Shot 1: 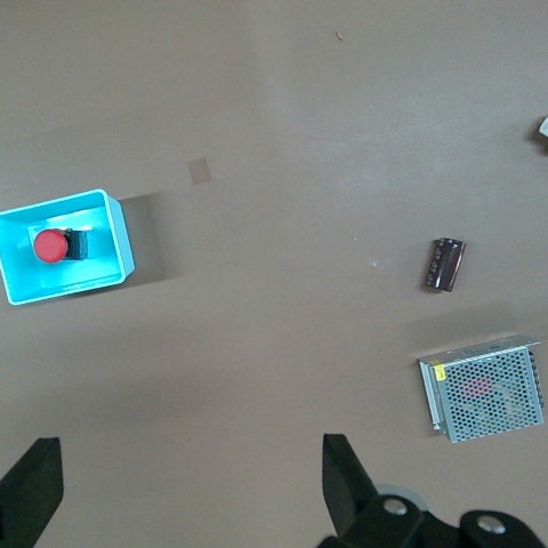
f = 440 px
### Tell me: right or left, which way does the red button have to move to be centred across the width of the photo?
right

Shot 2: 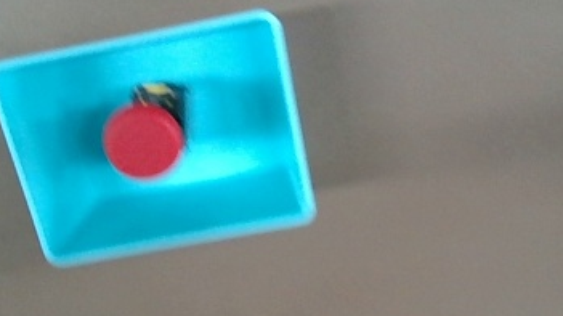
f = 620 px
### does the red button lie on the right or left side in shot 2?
left

